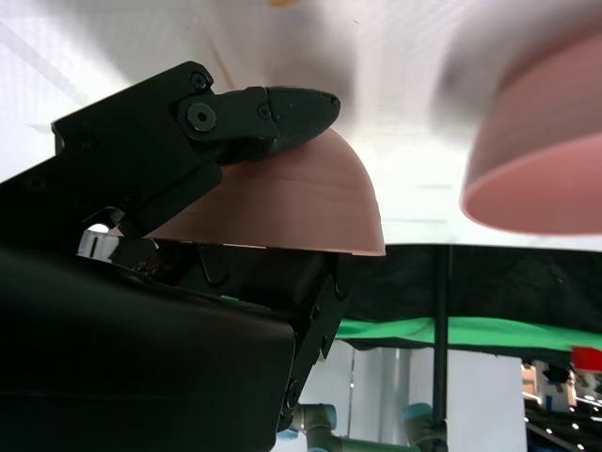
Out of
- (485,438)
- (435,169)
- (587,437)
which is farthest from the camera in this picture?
(587,437)

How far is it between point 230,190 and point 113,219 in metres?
0.046

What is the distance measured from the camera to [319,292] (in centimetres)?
12.0

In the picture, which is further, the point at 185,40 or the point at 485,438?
the point at 485,438

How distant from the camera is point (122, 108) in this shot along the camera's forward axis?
0.077 meters

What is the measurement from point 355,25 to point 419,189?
0.192m

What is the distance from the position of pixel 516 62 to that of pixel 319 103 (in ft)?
0.362

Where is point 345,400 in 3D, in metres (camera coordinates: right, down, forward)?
(0.229, 0.932, 2.005)

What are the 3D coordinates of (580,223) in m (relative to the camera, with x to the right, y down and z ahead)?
(0.151, -0.003, 0.200)

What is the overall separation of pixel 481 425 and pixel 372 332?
1.413m

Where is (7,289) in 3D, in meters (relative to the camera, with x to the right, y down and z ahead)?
(-0.042, 0.009, 0.052)

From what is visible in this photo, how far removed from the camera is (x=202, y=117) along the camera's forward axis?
0.292 ft

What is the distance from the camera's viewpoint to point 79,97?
22.3 cm

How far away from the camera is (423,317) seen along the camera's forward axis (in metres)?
0.725

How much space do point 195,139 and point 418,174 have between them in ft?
0.781

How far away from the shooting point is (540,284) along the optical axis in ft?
2.228

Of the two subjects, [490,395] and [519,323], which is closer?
[519,323]

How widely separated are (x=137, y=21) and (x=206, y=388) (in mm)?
162

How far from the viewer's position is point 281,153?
0.121 metres

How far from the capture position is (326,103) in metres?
0.125

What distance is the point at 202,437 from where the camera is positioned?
73 mm

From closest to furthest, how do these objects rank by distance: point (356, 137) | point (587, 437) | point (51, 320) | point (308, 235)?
point (51, 320)
point (308, 235)
point (356, 137)
point (587, 437)
